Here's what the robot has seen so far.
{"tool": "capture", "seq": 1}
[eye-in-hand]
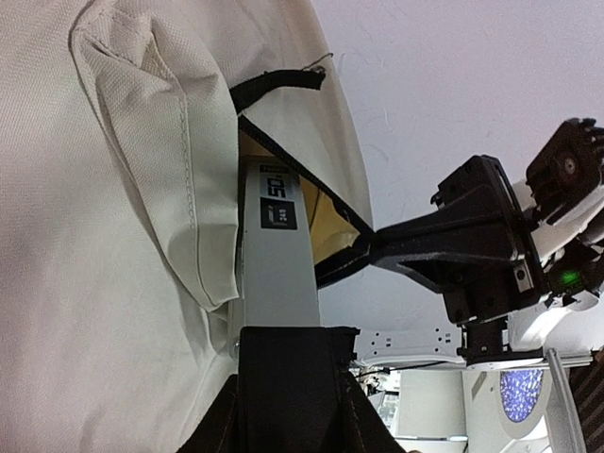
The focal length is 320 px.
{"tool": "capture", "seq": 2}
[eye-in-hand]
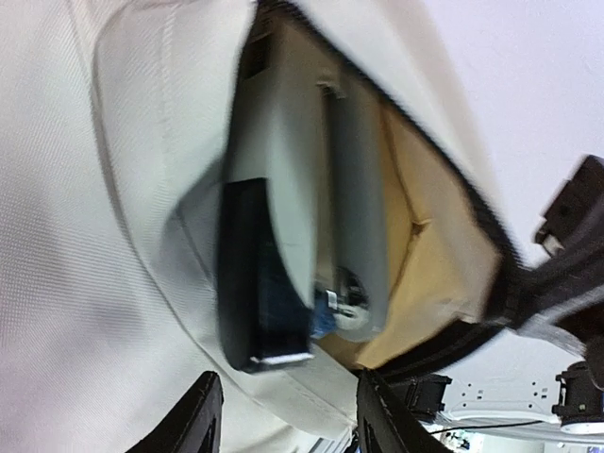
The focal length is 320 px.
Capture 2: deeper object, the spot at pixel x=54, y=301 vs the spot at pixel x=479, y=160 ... spot at pixel x=479, y=160
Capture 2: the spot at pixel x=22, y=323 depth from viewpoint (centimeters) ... 7.1
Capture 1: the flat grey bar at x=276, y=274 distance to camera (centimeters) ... 10.4
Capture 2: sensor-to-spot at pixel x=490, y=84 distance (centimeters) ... 44.8
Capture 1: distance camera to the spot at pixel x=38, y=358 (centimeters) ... 8.2
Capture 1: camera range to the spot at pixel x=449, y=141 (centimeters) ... 52.8
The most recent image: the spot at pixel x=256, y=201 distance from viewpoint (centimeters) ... 9.7
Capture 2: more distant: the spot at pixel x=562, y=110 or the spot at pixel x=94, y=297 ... spot at pixel x=562, y=110
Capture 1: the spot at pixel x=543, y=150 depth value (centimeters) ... 12.6
